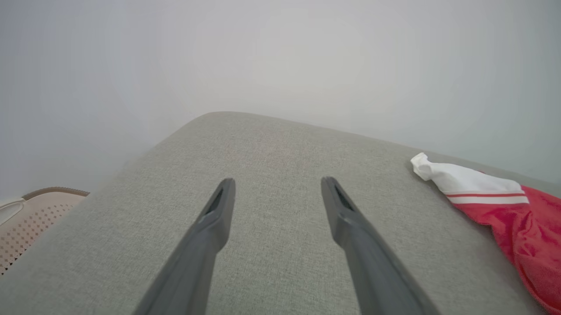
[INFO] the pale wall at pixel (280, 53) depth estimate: 20.8 in
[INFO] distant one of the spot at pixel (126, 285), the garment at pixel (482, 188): The garment at pixel (482, 188)
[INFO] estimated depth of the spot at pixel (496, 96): 20.8 in
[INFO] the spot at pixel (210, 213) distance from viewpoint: 3.2 in
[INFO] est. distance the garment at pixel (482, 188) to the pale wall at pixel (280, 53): 18.5 in
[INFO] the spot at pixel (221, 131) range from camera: 15.0 in
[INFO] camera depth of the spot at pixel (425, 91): 21.5 in
